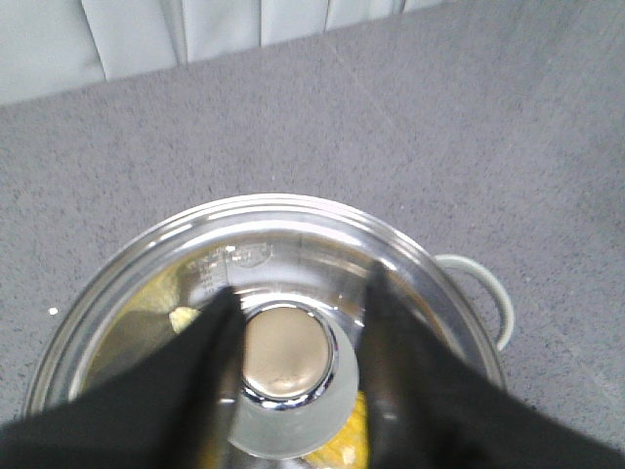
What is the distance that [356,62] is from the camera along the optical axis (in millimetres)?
619

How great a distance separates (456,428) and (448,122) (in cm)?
53.5

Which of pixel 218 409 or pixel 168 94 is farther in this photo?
pixel 168 94

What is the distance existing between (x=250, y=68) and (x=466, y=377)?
55.9cm

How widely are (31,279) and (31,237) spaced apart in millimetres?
43

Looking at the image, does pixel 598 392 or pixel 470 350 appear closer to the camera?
pixel 470 350

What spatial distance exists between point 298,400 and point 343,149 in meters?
0.37

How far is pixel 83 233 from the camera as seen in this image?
43.8 cm

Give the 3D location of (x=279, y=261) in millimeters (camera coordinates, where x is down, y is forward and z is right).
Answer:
(33, 324, -23)

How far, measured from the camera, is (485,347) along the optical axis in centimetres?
26.1

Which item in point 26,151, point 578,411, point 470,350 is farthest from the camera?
point 26,151

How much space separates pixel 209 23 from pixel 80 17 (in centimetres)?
13.9

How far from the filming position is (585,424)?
1.235 ft

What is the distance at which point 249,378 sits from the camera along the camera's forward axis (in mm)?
186

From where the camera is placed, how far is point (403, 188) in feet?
1.65

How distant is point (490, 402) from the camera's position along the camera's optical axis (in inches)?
2.94

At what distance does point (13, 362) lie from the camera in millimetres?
368

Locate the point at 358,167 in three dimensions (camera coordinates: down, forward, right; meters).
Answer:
(-0.049, 0.514, 0.049)

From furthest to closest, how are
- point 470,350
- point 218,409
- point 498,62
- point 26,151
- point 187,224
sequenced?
point 498,62
point 26,151
point 187,224
point 470,350
point 218,409

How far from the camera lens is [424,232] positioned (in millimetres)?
472

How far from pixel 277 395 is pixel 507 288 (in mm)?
321

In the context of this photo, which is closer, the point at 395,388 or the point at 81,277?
the point at 395,388

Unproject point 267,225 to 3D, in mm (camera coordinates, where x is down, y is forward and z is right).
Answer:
(8, 305, -30)
